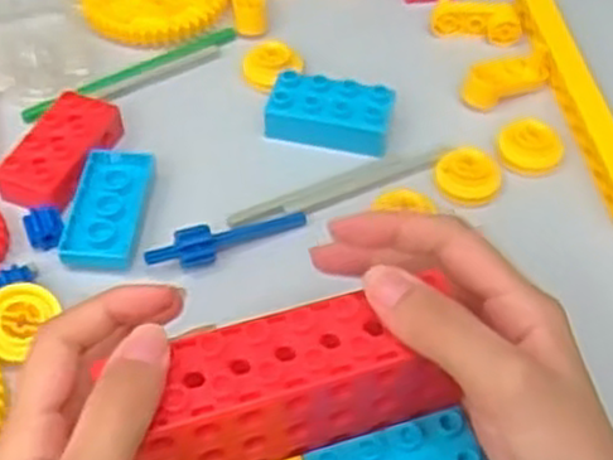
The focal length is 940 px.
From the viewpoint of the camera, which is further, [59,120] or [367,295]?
[59,120]

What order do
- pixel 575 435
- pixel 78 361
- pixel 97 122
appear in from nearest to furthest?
pixel 575 435 < pixel 78 361 < pixel 97 122

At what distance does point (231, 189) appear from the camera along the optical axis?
1.514 feet

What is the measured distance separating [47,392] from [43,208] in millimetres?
142

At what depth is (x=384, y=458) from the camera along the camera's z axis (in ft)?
1.116

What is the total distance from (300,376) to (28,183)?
193mm

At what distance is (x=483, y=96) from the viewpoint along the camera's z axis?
1.612 ft

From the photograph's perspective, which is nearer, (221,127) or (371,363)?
(371,363)

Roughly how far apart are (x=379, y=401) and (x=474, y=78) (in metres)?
0.221

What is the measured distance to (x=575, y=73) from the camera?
485 millimetres

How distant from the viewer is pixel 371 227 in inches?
13.31

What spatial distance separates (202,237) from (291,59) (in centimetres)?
12.8

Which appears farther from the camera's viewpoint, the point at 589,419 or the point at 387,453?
the point at 387,453

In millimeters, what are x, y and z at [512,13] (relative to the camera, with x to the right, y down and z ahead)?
(116, -122, 518)

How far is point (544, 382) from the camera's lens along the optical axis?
294mm

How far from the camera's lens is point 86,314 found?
12.82 inches

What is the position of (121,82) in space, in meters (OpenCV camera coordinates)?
(-0.098, -0.079, 0.502)

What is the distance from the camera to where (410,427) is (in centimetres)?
34.8

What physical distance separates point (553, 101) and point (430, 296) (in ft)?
0.734

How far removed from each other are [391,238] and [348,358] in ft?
0.160

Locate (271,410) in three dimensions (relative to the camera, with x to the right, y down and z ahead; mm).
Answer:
(-12, 60, 316)

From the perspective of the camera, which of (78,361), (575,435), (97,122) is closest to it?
(575,435)

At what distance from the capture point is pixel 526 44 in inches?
20.60
